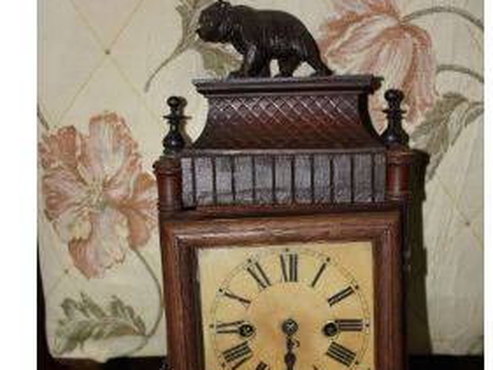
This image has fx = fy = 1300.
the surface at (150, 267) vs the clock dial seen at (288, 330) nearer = the clock dial seen at (288, 330)
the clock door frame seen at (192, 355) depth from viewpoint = 38 in
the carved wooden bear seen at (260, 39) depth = 39 in
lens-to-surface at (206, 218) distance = 37 in
